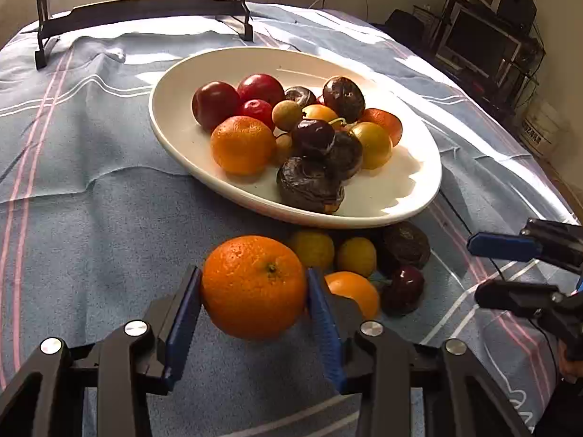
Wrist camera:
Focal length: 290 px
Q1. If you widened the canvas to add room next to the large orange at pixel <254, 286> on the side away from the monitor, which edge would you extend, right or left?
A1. left

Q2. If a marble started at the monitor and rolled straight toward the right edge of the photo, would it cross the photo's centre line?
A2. no

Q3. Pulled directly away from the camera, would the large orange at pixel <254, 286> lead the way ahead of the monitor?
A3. no

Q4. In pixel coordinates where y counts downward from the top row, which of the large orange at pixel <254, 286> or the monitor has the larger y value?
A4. the large orange

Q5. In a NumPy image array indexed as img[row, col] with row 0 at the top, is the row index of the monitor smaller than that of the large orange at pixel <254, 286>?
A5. yes

